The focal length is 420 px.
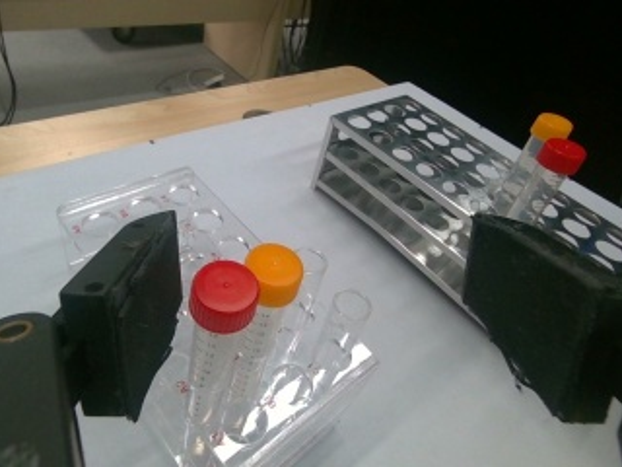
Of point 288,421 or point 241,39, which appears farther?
point 241,39

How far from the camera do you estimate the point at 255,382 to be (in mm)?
167

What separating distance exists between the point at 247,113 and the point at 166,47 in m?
1.943

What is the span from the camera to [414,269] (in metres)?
0.338

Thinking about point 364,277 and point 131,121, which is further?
point 131,121

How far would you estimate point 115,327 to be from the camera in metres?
0.065

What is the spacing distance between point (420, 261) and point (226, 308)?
0.227 m

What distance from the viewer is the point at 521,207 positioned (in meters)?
0.261

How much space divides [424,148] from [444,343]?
145 mm

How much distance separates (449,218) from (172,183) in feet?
0.644

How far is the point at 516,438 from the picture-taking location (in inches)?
10.09

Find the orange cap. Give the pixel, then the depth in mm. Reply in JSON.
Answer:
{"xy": [273, 273], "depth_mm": 141}

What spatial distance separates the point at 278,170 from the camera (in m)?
0.392

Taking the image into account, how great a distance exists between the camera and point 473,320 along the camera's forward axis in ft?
1.037

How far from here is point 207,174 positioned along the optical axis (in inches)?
14.32

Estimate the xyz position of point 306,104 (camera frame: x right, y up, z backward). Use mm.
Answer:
(-7, 166, -543)

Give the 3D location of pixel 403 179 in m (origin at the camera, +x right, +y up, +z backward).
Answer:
(0.071, 0.042, -0.334)

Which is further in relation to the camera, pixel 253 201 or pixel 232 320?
pixel 253 201

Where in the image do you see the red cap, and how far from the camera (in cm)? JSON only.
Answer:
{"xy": [224, 296], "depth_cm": 12.3}
